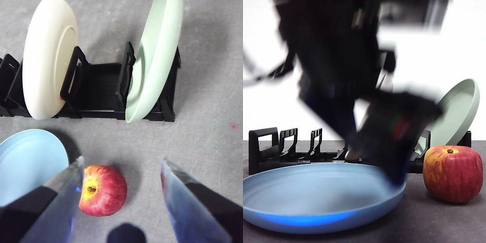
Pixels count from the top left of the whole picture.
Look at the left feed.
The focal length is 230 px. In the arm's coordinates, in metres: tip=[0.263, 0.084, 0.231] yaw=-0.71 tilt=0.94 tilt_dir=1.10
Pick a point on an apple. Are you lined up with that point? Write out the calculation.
Apple: at (104, 190)
Where the gripper would land, going straight down: (171, 216)
Gap right in the picture: about -0.077 m
Gap up in the picture: about 0.028 m
Picture right, in the arm's axes = (cos(yaw), sin(yaw)) = (cos(-0.71), sin(-0.71)) = (0.758, -0.652)
Picture up, in the arm's axes = (-sin(yaw), cos(yaw)) = (0.652, 0.758)
Move = gap right * picture right + gap up * picture up = -0.077 * (0.758, -0.652) + 0.028 * (0.652, 0.758) = (-0.040, 0.071) m
Goal = tip + move = (0.263, 0.084) + (-0.040, 0.071) = (0.223, 0.155) m
Length of the move = sqrt((-0.040)^2 + 0.071^2) = 0.081 m
Lined up (within 0.02 m)? 0.081 >= 0.02, so no
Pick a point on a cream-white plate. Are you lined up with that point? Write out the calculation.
Cream-white plate: at (48, 60)
Where the gripper would land, going straight down: (171, 216)
Gap right in the picture: about -0.122 m
Gap up in the picture: about 0.174 m
Picture right, in the arm's axes = (cos(yaw), sin(yaw)) = (cos(-0.71), sin(-0.71)) = (0.758, -0.652)
Picture up, in the arm's axes = (-sin(yaw), cos(yaw)) = (0.652, 0.758)
Move = gap right * picture right + gap up * picture up = -0.122 * (0.758, -0.652) + 0.174 * (0.652, 0.758) = (0.021, 0.211) m
Goal = tip + move = (0.263, 0.084) + (0.021, 0.211) = (0.284, 0.295) m
Length of the move = sqrt(0.021^2 + 0.211^2) = 0.212 m
Lined up (within 0.02 m)? 0.212 >= 0.02, so no
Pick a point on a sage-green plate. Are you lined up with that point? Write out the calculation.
Sage-green plate: at (154, 56)
Where the gripper would land, going straight down: (171, 216)
Gap right in the picture: about 0.018 m (as if seen from straight overhead; perspective puts the point's pixel left of the landing spot)
Gap up in the picture: about 0.129 m
Picture right, in the arm's axes = (cos(yaw), sin(yaw)) = (cos(-0.71), sin(-0.71)) = (0.758, -0.652)
Picture up, in the arm's axes = (-sin(yaw), cos(yaw)) = (0.652, 0.758)
Move = gap right * picture right + gap up * picture up = 0.018 * (0.758, -0.652) + 0.129 * (0.652, 0.758) = (0.098, 0.086) m
Goal = tip + move = (0.263, 0.084) + (0.098, 0.086) = (0.361, 0.170) m
Length of the move = sqrt(0.098^2 + 0.086^2) = 0.130 m
Lined up (within 0.02 m)? 0.130 >= 0.02, so no
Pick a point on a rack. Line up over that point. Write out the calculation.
Rack: at (99, 91)
Where the gripper would land, going straight down: (171, 216)
Gap right in the picture: about -0.113 m
Gap up in the picture: about 0.228 m
Picture right, in the arm's axes = (cos(yaw), sin(yaw)) = (cos(-0.71), sin(-0.71)) = (0.758, -0.652)
Picture up, in the arm's axes = (-sin(yaw), cos(yaw)) = (0.652, 0.758)
Move = gap right * picture right + gap up * picture up = -0.113 * (0.758, -0.652) + 0.228 * (0.652, 0.758) = (0.063, 0.246) m
Goal = tip + move = (0.263, 0.084) + (0.063, 0.246) = (0.326, 0.330) m
Length of the move = sqrt(0.063^2 + 0.246^2) = 0.254 m
Lined up already (within 0.02 m)? 0.254 >= 0.02, so no
